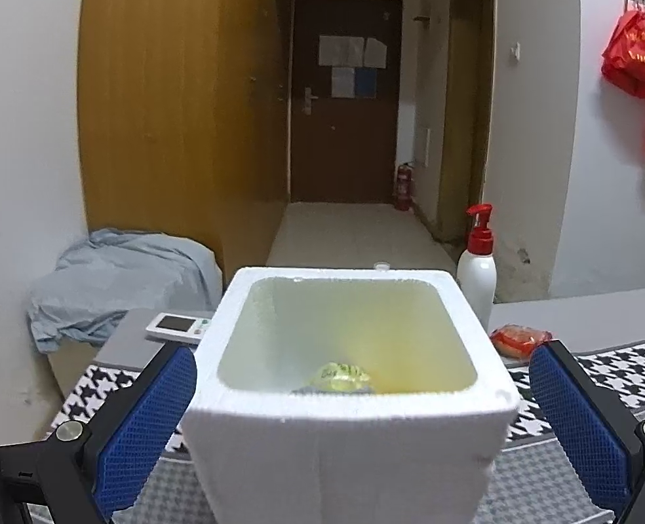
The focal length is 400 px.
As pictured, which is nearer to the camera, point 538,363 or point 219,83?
point 538,363

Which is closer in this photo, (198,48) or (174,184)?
(198,48)

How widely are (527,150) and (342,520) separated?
1.74 meters

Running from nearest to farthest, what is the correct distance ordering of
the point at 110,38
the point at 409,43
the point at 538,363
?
1. the point at 538,363
2. the point at 110,38
3. the point at 409,43

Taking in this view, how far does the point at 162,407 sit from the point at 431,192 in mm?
3208

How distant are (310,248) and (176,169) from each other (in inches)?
63.91

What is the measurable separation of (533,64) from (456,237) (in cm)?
168.1

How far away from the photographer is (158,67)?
1.22 meters

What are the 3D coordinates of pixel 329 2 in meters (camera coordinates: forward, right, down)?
(3.262, 0.015, -2.452)

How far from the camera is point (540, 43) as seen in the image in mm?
1327

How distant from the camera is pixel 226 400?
7.50 inches

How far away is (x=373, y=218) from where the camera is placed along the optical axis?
355.0 centimetres

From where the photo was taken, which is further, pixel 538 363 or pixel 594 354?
pixel 594 354

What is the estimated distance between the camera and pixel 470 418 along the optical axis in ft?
0.59

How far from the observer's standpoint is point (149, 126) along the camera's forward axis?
4.269 feet

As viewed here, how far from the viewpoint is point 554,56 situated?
4.065 feet

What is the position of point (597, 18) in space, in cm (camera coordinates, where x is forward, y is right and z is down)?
(100.4, 98.1, -87.1)

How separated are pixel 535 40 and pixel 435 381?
1.70 m

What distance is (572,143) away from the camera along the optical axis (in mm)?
1205

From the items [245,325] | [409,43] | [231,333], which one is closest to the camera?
[231,333]

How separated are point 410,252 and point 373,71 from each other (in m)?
1.90

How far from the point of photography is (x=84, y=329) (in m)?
1.03

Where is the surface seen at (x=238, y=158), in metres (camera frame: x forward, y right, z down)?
(1.720, -0.378, -0.452)
